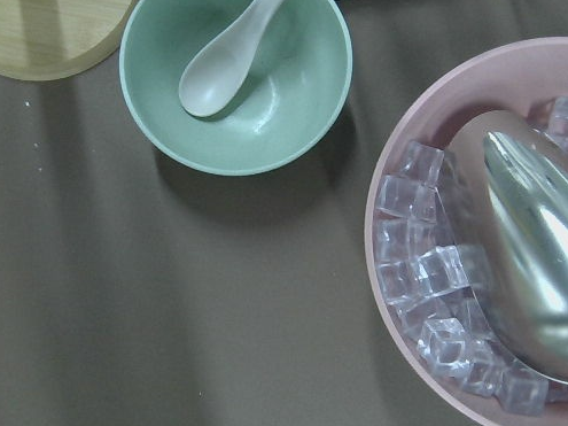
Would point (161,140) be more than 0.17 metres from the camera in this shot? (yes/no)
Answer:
Yes
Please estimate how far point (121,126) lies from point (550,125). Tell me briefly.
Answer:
About 0.270 metres apart.
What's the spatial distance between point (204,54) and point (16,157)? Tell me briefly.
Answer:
About 0.146 metres.
